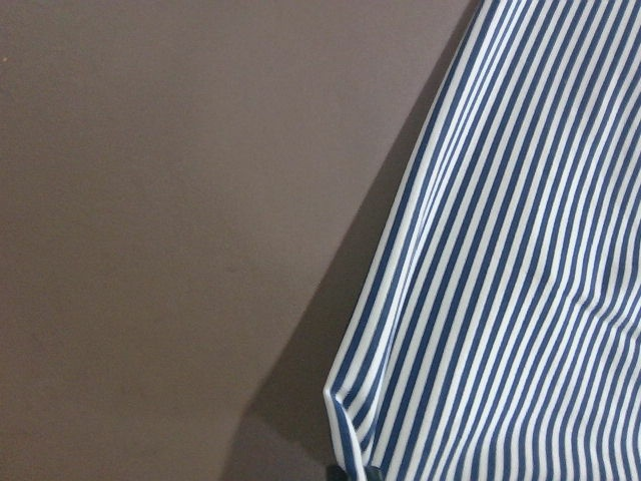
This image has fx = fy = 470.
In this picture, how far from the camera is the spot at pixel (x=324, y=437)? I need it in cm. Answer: It's about 18.7 centimetres away.
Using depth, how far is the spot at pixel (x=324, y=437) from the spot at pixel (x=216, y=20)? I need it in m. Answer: 0.176 metres or so.
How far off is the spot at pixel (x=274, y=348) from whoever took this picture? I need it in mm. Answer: Its depth is about 186 millimetres.
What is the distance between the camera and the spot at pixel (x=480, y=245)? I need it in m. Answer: Approximately 0.203 metres.
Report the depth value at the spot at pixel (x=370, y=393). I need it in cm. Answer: Roughly 17.8 centimetres from the viewpoint.
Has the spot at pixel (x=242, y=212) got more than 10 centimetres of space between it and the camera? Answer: Yes.
